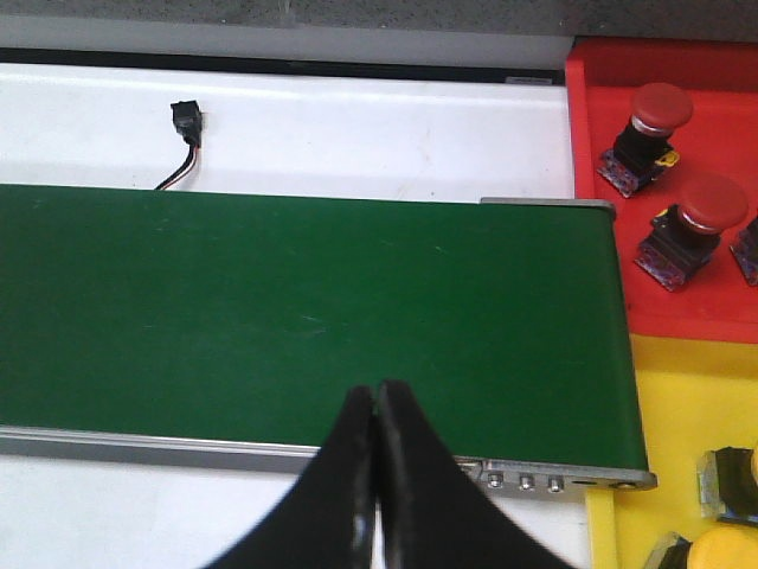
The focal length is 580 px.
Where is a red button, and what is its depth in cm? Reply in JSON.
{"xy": [661, 106], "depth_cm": 36.4}
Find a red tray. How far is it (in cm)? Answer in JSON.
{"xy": [714, 307], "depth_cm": 37.7}
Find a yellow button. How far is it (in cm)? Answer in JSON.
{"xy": [725, 545], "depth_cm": 24.8}
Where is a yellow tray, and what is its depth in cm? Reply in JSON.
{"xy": [699, 385], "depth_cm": 35.3}
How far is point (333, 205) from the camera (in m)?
0.35
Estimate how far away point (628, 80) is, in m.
0.47
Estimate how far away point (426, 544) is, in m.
0.06
